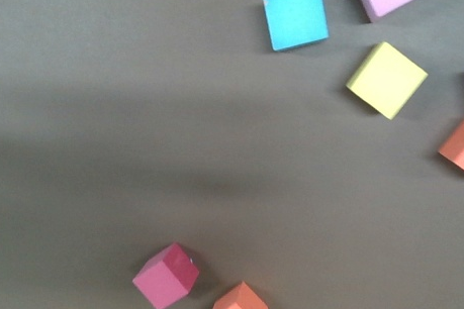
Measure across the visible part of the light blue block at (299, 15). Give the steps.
Real size ~ 6.1 cm
Endpoints: (268, 23), (323, 9)
Size in the image = sqrt((323 - 268)**2 + (23 - 9)**2) = 57 px
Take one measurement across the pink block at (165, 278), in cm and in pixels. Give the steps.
Real size ~ 8.1 cm
Endpoints: (144, 296), (190, 259)
Size in the image = sqrt((190 - 144)**2 + (296 - 259)**2) = 59 px
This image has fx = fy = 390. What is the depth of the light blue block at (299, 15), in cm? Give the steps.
Depth = focal length * real size / size in the image = 390 * 6.1 / 57 = 41.7 cm
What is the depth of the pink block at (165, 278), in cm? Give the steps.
Depth = focal length * real size / size in the image = 390 * 8.1 / 59 = 53.5 cm
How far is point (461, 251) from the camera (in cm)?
53.2
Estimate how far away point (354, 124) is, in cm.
50.4
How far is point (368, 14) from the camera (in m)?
0.459
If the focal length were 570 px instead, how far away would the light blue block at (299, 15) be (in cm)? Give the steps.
Depth = focal length * real size / size in the image = 570 * 6.1 / 57 = 61.0 cm
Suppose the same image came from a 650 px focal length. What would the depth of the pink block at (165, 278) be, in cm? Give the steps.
Depth = focal length * real size / size in the image = 650 * 8.1 / 59 = 89.2 cm
